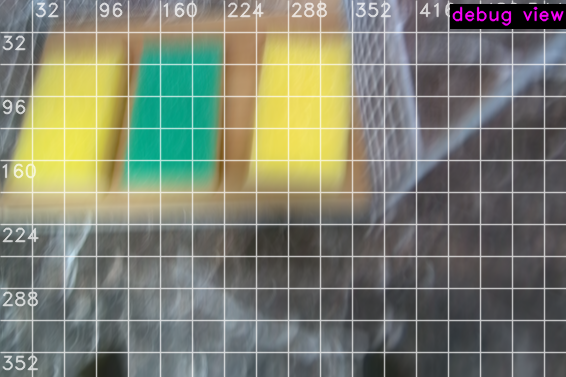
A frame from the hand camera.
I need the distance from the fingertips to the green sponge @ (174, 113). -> About 17.5 cm straight-line.
